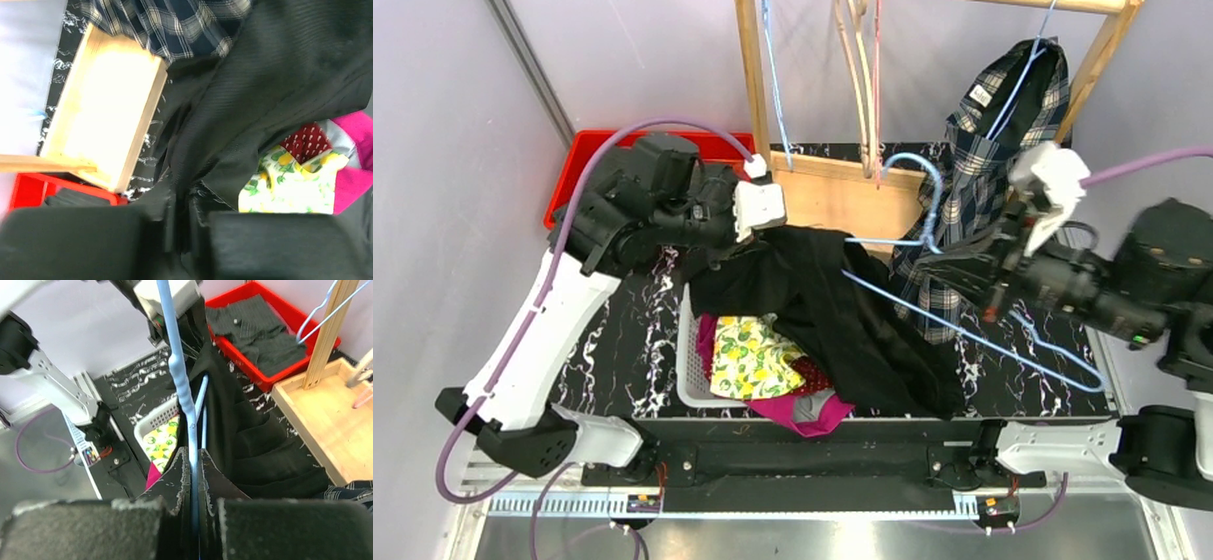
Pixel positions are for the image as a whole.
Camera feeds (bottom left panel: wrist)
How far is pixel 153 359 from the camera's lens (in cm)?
91.9

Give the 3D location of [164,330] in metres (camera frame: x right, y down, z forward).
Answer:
(-0.027, -0.109, 0.315)

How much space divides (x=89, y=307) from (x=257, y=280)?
643 mm

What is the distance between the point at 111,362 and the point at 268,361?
22.16 inches

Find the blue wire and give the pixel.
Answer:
[179, 369]

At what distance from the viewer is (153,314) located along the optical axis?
0.285m

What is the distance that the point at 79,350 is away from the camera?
0.862 metres

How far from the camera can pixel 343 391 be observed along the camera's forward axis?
0.732 metres

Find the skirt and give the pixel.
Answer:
[260,428]

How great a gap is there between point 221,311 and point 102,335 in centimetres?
43.9

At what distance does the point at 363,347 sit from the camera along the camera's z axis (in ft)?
2.441

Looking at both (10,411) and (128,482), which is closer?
(128,482)

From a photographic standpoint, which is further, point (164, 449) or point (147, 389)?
point (147, 389)

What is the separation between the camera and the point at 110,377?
90.5 centimetres

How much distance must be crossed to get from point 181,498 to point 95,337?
0.886m

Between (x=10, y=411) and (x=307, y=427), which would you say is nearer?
(x=307, y=427)

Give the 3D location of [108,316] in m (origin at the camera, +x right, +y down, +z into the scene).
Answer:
(-0.251, -0.333, 0.828)

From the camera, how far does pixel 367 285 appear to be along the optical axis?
64.4 cm

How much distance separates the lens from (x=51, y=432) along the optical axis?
81.3 centimetres
